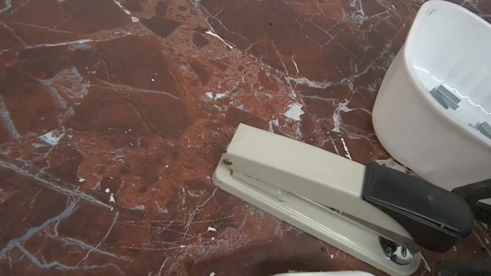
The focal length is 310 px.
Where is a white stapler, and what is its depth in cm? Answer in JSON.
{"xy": [373, 210], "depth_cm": 17.4}
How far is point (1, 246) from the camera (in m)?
0.154
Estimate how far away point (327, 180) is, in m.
0.177
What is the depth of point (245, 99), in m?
0.249
